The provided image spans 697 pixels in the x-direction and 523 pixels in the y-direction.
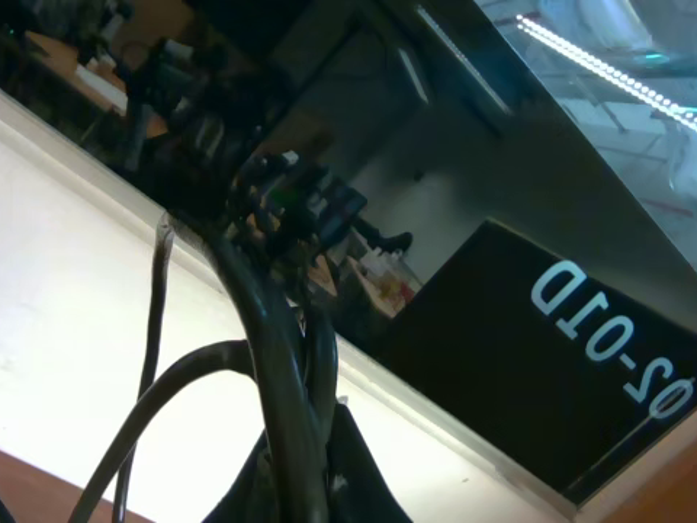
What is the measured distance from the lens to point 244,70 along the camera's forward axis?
54.3 cm

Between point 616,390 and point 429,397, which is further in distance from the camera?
point 616,390

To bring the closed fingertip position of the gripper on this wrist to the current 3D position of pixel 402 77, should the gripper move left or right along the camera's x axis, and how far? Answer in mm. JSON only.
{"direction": "right", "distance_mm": 72}

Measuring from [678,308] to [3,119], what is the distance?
3.220ft

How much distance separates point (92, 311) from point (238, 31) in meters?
0.375

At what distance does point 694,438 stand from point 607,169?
1.767ft

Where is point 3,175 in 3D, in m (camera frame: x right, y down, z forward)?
(-0.375, -0.094, 0.487)

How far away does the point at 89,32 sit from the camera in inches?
19.62

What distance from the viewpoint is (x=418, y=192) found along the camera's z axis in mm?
637

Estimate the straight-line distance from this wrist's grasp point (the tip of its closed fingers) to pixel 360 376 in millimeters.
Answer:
600

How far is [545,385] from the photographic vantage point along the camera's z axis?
0.805 metres

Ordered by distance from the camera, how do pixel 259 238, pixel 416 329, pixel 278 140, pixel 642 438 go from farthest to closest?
pixel 642 438 → pixel 416 329 → pixel 259 238 → pixel 278 140

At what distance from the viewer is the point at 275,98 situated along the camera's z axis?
0.560 m

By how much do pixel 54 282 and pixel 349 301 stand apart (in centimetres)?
37.7

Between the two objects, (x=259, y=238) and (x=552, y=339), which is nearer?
(x=259, y=238)

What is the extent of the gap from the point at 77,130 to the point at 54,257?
0.151 metres

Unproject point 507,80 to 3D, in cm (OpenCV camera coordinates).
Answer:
(20.0, -22.9, 60.6)

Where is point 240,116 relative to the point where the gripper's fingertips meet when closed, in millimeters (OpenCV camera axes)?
(-124, -207, 464)

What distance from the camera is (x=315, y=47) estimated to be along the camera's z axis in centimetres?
54.8

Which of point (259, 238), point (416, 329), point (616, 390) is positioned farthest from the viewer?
point (616, 390)

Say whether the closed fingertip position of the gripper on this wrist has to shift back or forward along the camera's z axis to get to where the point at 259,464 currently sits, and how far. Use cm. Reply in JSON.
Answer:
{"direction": "back", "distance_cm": 2.8}

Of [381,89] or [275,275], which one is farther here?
[275,275]

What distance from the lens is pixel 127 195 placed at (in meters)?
0.540

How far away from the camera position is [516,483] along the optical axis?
832 mm

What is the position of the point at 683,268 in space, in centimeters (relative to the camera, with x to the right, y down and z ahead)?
(52.2, 1.0, 76.1)

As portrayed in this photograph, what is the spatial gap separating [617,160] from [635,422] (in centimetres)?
50.0

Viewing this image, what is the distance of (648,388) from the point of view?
849mm
